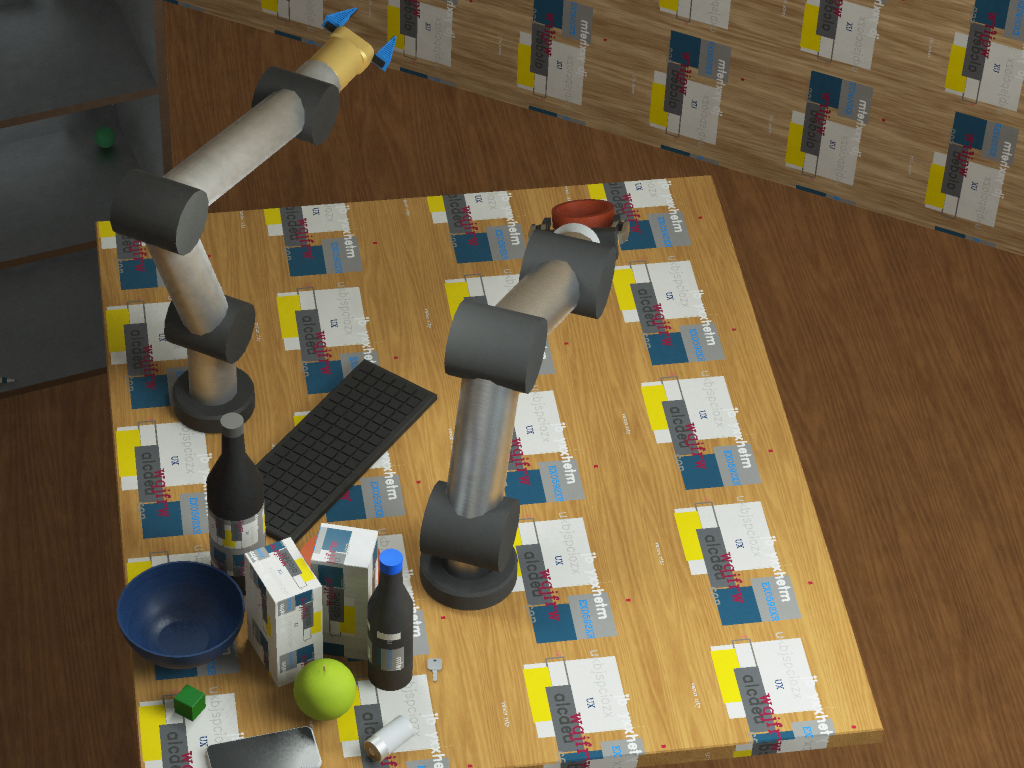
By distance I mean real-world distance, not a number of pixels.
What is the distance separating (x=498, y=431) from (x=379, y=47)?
2.464 meters

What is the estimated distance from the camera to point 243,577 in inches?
157.48

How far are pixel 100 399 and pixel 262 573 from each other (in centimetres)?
175.6

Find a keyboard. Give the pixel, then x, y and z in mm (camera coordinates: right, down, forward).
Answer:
[336, 446], at (-250, 89, 4210)

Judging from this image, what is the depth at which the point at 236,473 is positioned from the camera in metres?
3.880

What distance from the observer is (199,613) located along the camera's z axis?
399.0cm

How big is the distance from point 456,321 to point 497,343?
0.206 feet

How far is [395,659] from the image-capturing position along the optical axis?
12.698 ft

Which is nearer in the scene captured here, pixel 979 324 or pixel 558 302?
pixel 558 302

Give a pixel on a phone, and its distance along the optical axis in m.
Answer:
(267, 751), 3.825 m

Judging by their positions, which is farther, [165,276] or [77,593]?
[77,593]

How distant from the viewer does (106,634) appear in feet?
16.749

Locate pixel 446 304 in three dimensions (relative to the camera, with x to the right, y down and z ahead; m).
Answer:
(-0.099, -0.120, 4.454)

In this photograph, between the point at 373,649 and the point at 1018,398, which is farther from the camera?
the point at 1018,398

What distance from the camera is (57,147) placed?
551.0 cm

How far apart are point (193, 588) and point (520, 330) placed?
0.583 meters

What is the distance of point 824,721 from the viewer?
3902 millimetres

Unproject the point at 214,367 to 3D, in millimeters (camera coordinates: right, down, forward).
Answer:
(-421, -23, 4182)

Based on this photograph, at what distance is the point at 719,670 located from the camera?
3.959m
